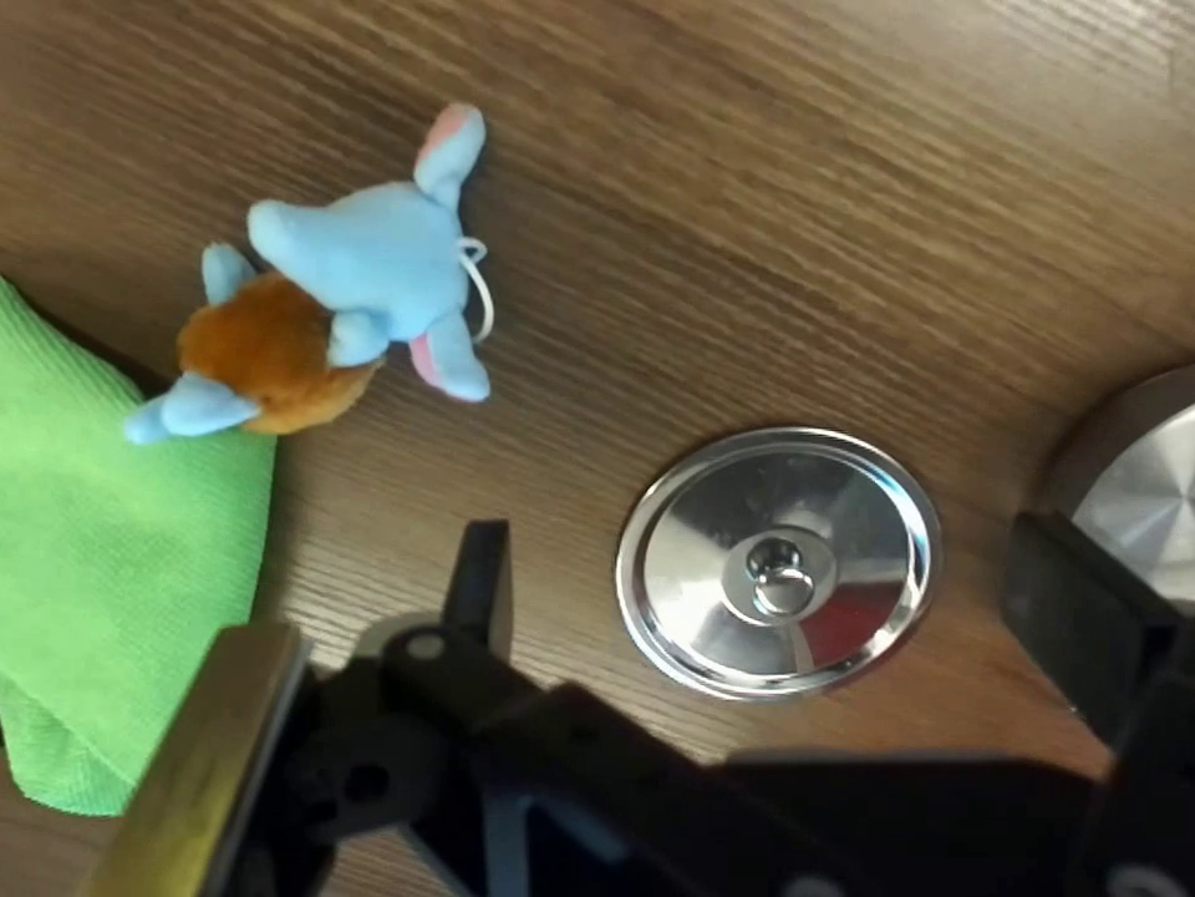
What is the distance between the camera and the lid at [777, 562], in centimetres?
approximately 28.3 cm
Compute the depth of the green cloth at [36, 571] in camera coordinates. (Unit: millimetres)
approximately 244 mm
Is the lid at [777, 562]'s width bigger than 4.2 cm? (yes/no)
yes
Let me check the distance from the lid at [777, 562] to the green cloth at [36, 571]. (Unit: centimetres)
approximately 20.9 cm
